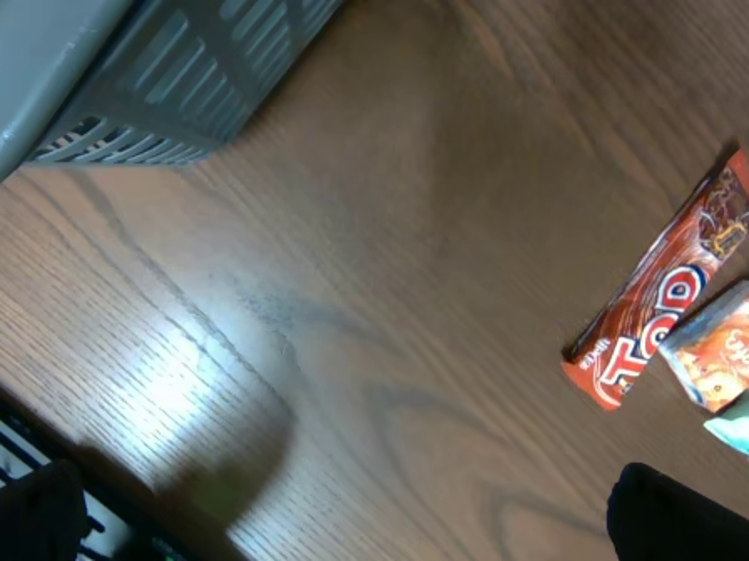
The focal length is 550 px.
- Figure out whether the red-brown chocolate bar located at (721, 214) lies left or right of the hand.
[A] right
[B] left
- [A] right
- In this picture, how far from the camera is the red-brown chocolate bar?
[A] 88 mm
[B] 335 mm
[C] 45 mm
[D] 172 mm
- [B] 335 mm
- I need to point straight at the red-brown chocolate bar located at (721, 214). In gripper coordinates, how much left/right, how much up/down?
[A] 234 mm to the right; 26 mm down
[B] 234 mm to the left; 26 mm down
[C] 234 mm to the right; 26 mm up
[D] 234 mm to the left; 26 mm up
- [A] 234 mm to the right; 26 mm down
